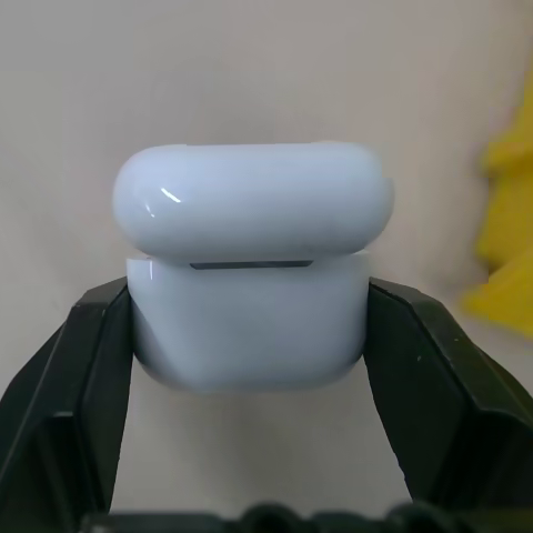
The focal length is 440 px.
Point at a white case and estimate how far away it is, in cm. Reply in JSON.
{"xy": [251, 278], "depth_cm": 8.0}
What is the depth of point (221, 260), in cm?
7.6
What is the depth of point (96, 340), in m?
0.07
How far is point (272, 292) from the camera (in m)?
0.08
